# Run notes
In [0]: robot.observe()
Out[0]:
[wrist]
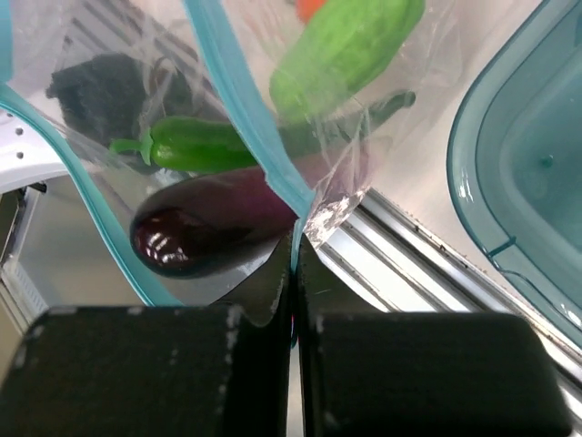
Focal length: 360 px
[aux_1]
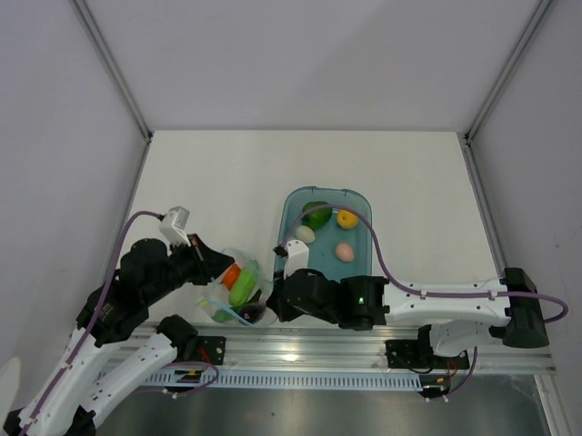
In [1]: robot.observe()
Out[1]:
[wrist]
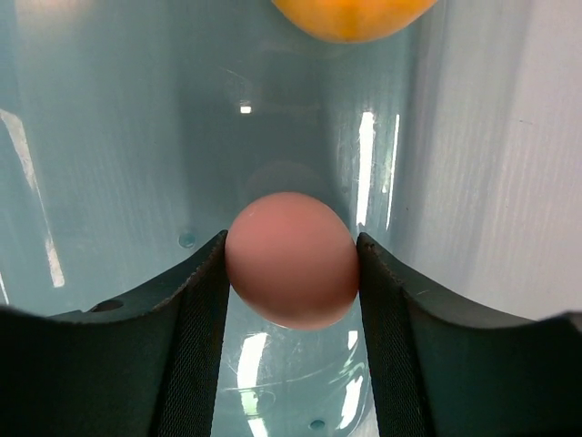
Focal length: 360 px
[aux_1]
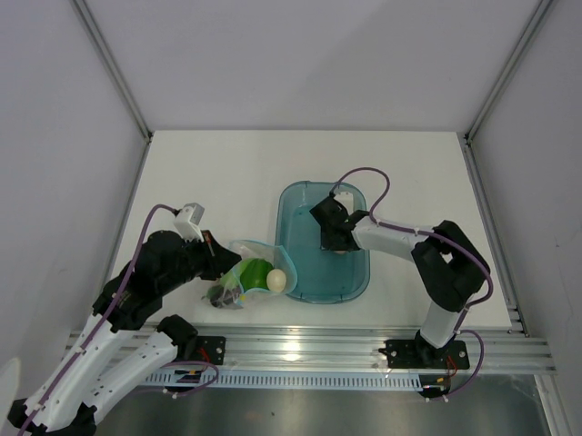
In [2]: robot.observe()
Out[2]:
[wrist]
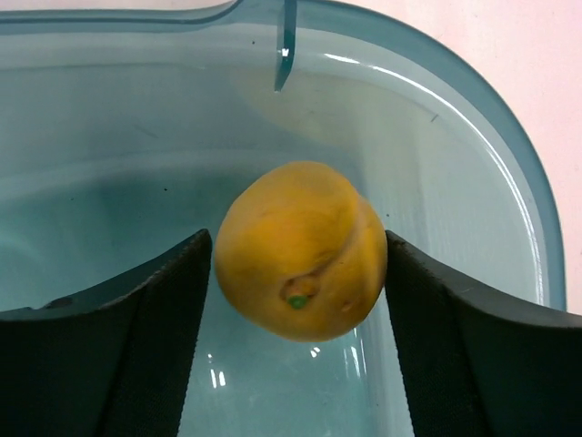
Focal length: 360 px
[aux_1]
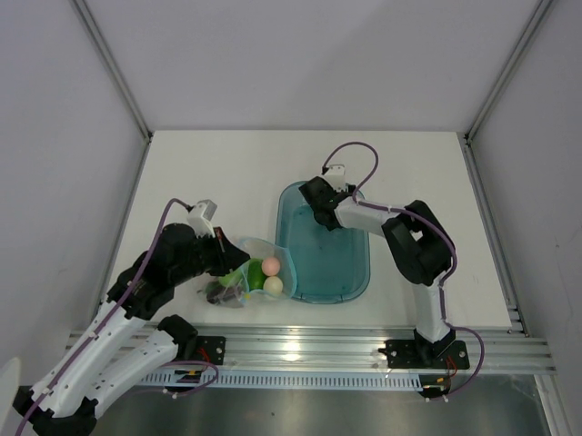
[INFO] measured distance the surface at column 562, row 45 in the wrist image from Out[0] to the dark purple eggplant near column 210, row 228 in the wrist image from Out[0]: 23.6 cm
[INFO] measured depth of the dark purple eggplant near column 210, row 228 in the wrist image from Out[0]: 14.8 cm
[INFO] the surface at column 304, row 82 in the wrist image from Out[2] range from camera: 16.1 cm
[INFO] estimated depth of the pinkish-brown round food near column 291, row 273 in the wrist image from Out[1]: 12.5 cm
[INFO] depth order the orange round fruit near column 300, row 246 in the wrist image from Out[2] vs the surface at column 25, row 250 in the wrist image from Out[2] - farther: the surface at column 25, row 250 in the wrist image from Out[2]
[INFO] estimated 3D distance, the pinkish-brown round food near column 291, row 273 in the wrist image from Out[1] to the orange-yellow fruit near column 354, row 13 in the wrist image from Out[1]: 8.2 cm
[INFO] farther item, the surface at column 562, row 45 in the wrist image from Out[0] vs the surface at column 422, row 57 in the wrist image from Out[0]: the surface at column 422, row 57 in the wrist image from Out[0]
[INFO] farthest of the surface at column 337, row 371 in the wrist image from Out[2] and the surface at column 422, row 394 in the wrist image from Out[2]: the surface at column 337, row 371 in the wrist image from Out[2]
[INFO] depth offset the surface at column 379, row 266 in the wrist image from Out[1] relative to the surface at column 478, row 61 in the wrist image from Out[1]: -2.5 cm
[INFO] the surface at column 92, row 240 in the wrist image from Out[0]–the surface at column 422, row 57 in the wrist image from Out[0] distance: 49.3 cm
